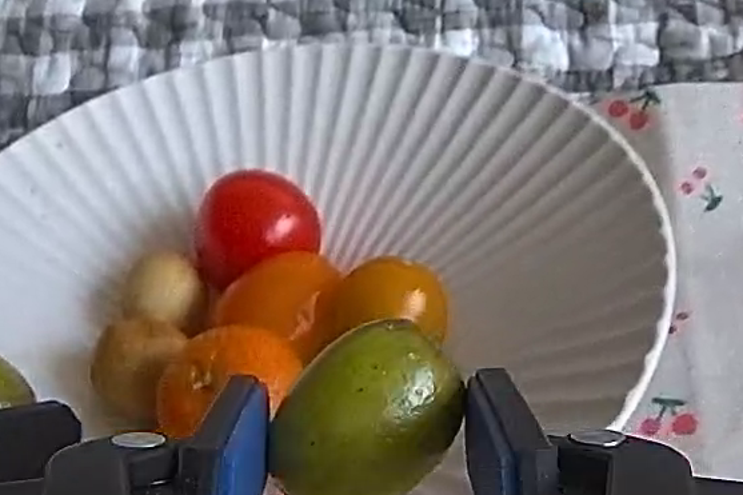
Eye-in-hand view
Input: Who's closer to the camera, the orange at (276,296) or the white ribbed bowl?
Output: The orange.
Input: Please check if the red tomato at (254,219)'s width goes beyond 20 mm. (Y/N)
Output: Y.
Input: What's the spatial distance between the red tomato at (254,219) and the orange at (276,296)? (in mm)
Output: 29 mm.
